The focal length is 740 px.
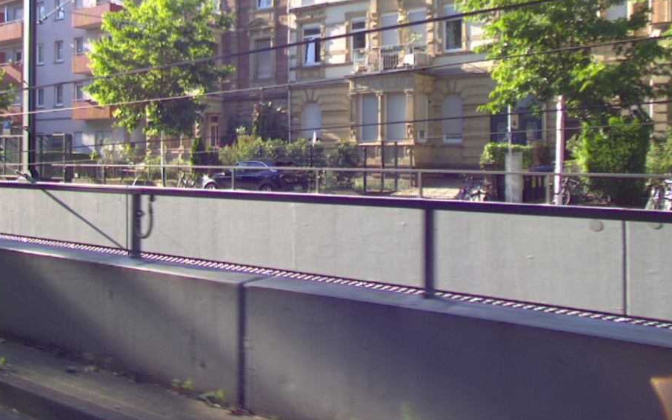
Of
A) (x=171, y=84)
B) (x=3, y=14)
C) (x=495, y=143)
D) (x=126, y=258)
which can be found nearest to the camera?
(x=126, y=258)

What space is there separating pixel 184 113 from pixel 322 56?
10.4 metres

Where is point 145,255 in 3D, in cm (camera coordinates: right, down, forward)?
(-408, 96, 1560)

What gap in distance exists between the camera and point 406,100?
3125 cm

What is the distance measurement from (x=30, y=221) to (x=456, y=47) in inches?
802

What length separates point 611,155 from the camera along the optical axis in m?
22.9

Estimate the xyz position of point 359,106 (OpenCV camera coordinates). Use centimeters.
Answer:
(100, -438, 3245)

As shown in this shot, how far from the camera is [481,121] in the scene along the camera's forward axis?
31.4 metres

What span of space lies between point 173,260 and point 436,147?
19.3 m

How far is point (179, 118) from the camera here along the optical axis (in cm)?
2717

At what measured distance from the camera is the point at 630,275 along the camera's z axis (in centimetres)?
1058

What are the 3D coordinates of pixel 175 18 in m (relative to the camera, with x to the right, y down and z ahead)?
(-6.21, -7.24, 27.78)

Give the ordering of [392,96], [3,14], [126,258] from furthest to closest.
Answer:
[3,14], [392,96], [126,258]

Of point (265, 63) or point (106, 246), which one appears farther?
point (265, 63)

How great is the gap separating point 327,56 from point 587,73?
61.0 feet

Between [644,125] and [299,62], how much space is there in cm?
1931

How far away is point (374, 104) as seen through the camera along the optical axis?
32.2 meters

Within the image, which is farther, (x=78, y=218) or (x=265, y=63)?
(x=265, y=63)

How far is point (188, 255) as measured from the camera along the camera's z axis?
49.3ft

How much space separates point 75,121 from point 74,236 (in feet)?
99.7

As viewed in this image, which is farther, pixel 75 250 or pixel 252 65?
pixel 252 65

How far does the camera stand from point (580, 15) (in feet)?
63.7

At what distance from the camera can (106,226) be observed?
16336 mm
